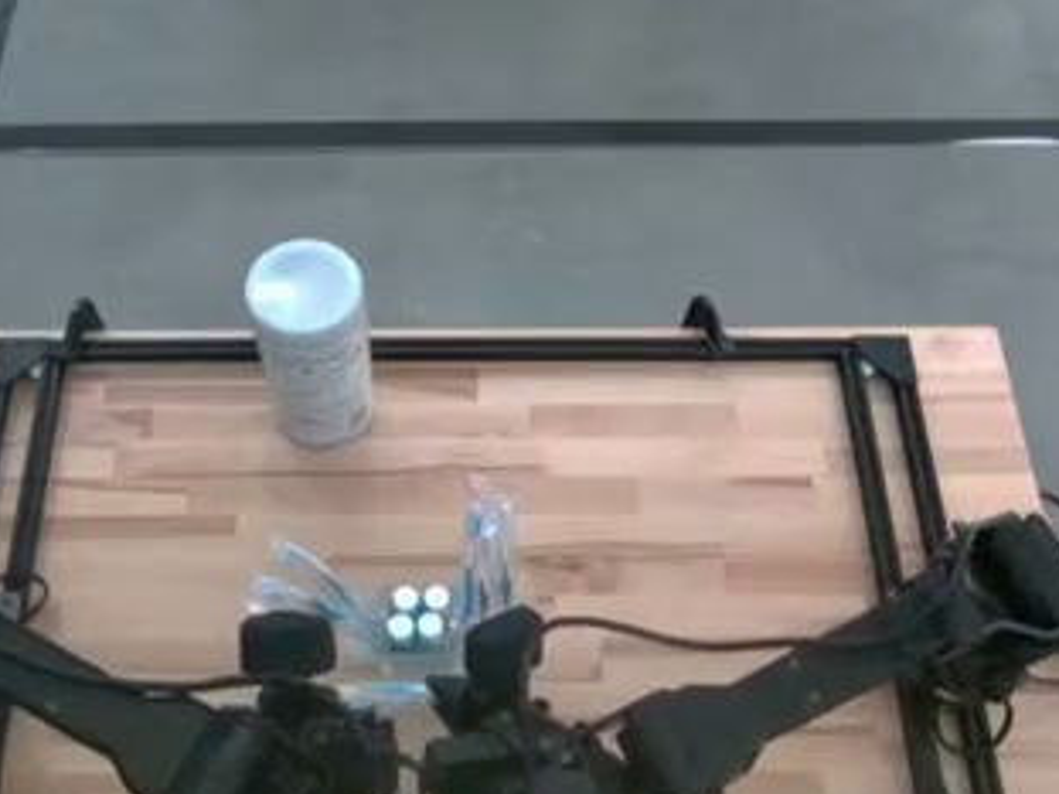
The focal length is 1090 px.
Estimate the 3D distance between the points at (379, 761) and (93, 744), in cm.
19.9
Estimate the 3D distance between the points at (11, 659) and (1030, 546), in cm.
61.1
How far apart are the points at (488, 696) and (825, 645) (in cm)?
23.7
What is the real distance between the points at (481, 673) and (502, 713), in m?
0.04
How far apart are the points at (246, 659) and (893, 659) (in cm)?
41.6
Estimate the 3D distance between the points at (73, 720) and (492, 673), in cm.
28.9
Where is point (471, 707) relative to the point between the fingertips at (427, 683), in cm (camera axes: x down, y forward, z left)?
0.5, -7.2, -3.2
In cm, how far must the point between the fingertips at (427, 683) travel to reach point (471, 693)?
8.3
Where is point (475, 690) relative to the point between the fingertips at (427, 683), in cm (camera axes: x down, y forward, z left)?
-0.8, -7.7, -3.4
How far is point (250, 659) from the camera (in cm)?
74.8
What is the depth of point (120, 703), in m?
0.60
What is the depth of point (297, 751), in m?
0.63
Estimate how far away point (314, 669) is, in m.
0.74
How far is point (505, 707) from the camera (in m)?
0.78
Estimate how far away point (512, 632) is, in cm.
75.7
